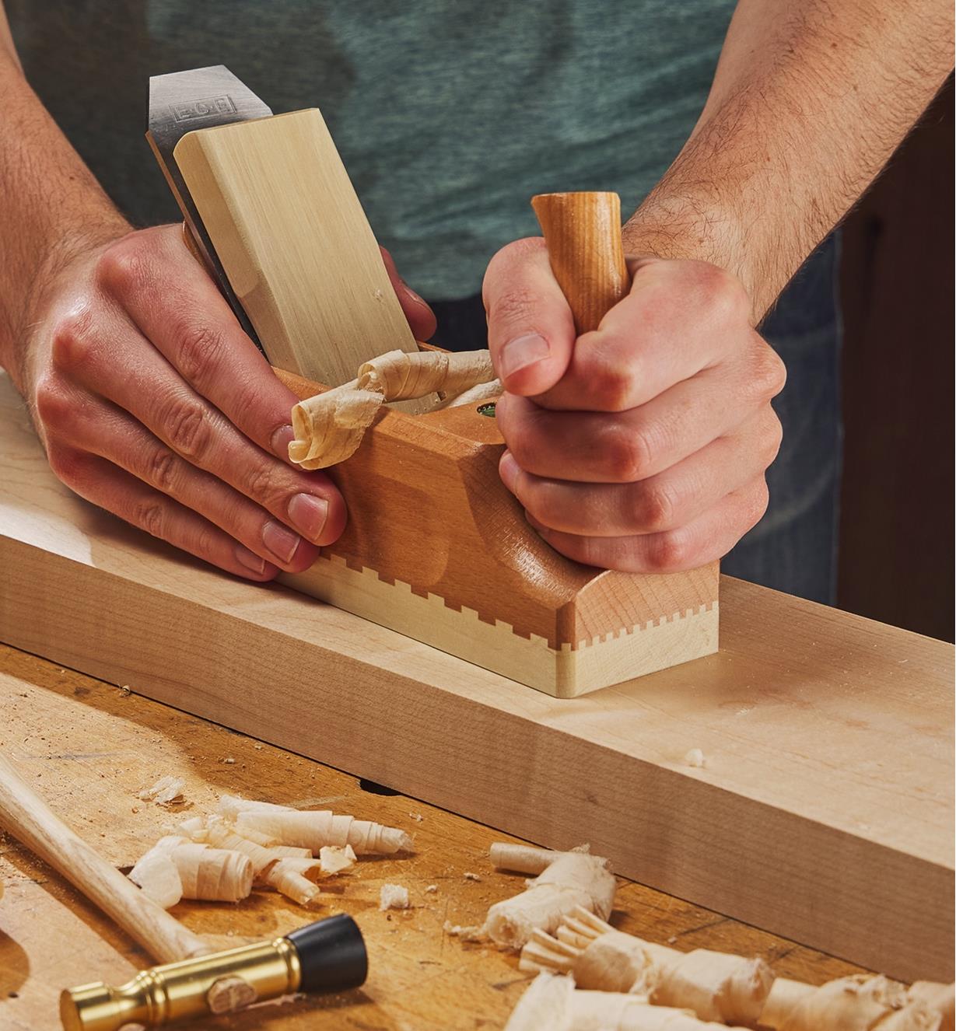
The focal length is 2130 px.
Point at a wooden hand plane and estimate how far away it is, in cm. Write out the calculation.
Pixel: (405, 458)
Edge pixels: (179, 76), (601, 685)
Size in the image = √((601 - 179)² + (685 - 76)²) = 741 px
Real size ≈ 21.5 cm
Depth = focal length × real size / size in the image = 2130 × 21.5 / 741 = 61.8 cm
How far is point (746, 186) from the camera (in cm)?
69.3
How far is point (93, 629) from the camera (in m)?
0.66
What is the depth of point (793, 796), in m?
0.54
